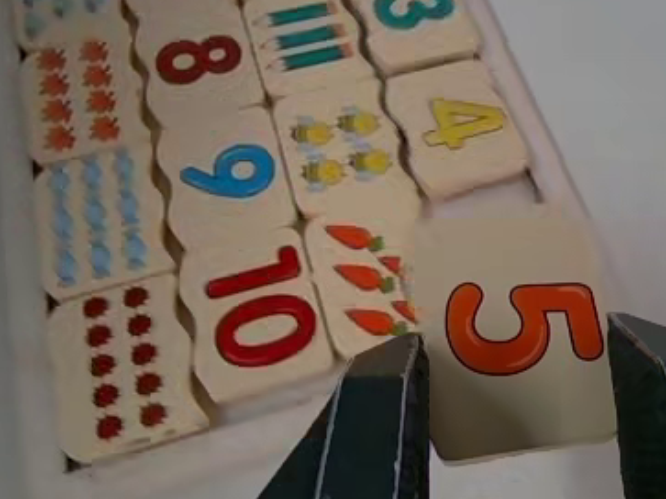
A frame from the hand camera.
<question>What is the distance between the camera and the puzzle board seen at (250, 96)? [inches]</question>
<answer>7.0 inches</answer>
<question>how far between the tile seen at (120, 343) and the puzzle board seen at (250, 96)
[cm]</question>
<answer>6.9 centimetres</answer>
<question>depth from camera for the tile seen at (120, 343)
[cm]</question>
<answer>15.0 centimetres</answer>
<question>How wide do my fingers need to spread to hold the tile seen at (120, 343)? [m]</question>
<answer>0.028 metres</answer>
